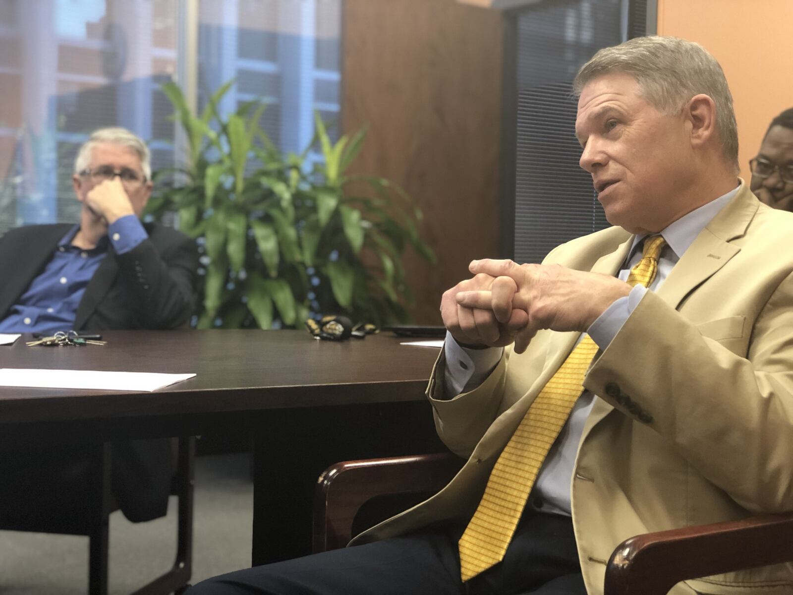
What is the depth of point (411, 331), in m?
2.387
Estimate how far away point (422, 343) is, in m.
2.135
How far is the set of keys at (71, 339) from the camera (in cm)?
195.2
